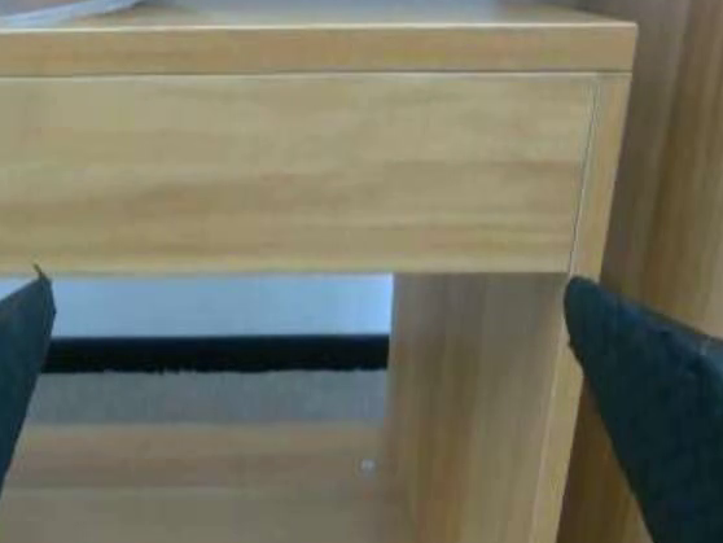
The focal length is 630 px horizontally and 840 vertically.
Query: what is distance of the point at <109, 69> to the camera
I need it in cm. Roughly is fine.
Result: 24 centimetres
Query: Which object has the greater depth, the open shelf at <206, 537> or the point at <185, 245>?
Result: The open shelf at <206, 537>
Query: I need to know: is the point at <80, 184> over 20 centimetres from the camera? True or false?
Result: True
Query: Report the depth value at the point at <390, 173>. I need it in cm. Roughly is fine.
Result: 28 centimetres
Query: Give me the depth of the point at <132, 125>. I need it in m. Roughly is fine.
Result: 0.25 metres
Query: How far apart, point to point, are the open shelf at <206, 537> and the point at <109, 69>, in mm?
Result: 473 millimetres
